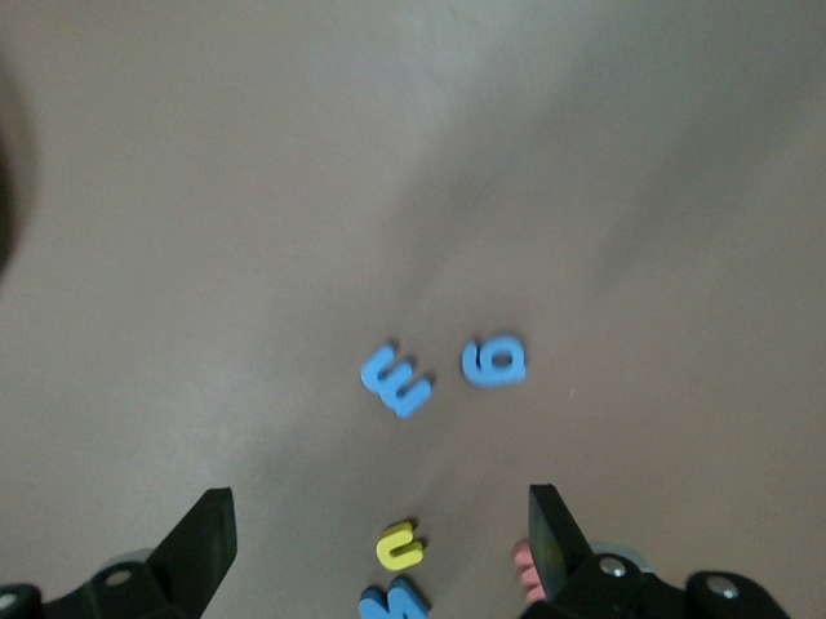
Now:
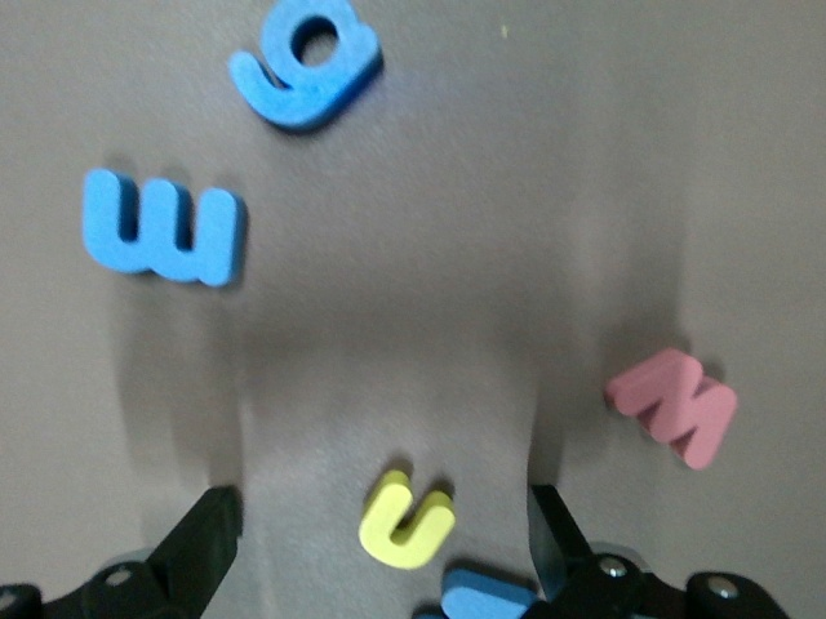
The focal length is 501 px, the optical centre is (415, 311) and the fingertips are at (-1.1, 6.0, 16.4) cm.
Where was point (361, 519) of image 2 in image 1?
[380, 538]
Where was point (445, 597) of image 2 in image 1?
[391, 590]
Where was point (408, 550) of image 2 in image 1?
[393, 560]
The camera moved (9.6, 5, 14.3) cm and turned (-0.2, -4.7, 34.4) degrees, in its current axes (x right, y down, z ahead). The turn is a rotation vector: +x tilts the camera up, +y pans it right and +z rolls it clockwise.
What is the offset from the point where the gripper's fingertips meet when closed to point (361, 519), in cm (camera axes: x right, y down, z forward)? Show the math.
Match in image 1: (380, 538)
Lens distortion: small
Without the rotation = (380, 538) rotated by (0.2, 4.7, -34.4) degrees = (553, 506)
Disparity in x = 553 - 361 = 192 px
Pixels from centre = 553 - 415 = 138 px
Depth = (focal length * move right - pixels from centre * move ahead) / disparity = (501 * 9.6 - 138 * 14.3) / 192 = (4809.6 - 1973.4) / 192 = 2836.2 / 192 = 14.8 cm
Right of the camera = (x - centre x) * depth / focal length = (361 - 415) * 14.8 / 501 = -1.6 cm
Down from the camera = (y - centre y) * depth / focal length = (519 - 311) * 14.8 / 501 = 6.1 cm
From the fingertips = (right, down, depth) - fingertips = (-1.6, 6.1, 14.8) - (-1.1, 6.0, 16.4) = (-0.5, 0.1, -1.6) cm
If I closed now, would that point be between the fingertips? yes
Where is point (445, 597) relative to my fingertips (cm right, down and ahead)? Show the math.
Match in image 1: (391, 590)
Lens distortion: small
Without the rotation = (391, 590) rotated by (0.2, 4.7, -34.4) degrees = (593, 544)
Disparity in x = 593 - 445 = 148 px
Pixels from centre = 593 - 415 = 178 px
Depth = (focal length * move right - pixels from centre * move ahead) / disparity = (501 * 9.6 - 178 * 14.3) / 148 = (4809.6 - 2545.4) / 148 = 2264.2 / 148 = 15.3 cm
Right of the camera = (x - centre x) * depth / focal length = (445 - 415) * 15.3 / 501 = 0.9 cm
Down from the camera = (y - centre y) * depth / focal length = (597 - 311) * 15.3 / 501 = 8.7 cm
From the fingertips = (right, down, depth) - fingertips = (0.9, 8.7, 15.3) - (-1.1, 6.0, 16.4) = (2.0, 2.7, -1.1) cm
If I closed now, would that point be between the fingertips? no
